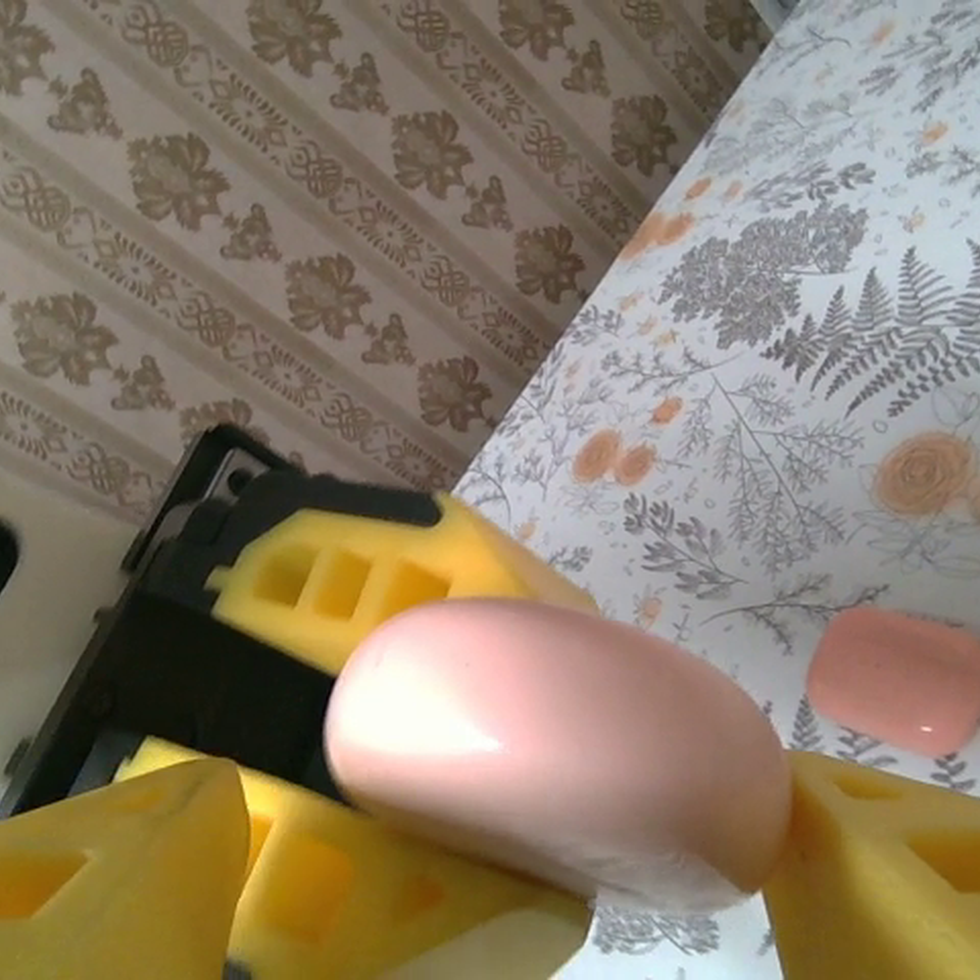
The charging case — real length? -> 1.7 inches end to end.
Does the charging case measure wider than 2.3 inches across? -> no
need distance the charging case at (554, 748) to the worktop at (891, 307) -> It comes to 15.5 inches.
